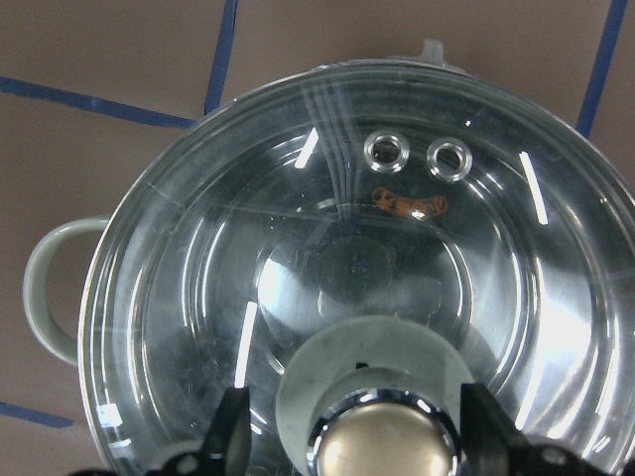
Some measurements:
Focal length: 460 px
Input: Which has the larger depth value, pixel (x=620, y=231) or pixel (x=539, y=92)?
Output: Pixel (x=539, y=92)
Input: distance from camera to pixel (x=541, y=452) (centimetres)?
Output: Around 10.7 cm
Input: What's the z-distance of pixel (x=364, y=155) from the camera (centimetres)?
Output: Around 19.8 cm
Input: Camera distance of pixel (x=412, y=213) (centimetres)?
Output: Around 21.9 cm
